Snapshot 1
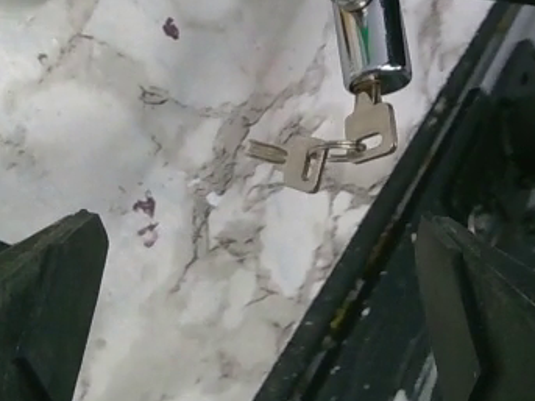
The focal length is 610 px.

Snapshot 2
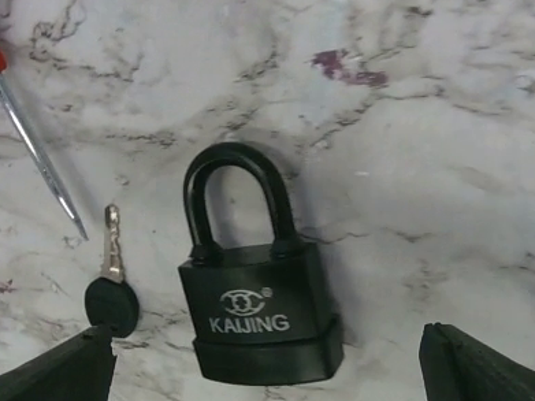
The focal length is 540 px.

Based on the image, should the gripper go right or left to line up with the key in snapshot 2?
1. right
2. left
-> 2. left
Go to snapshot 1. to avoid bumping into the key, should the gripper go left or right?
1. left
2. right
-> 1. left
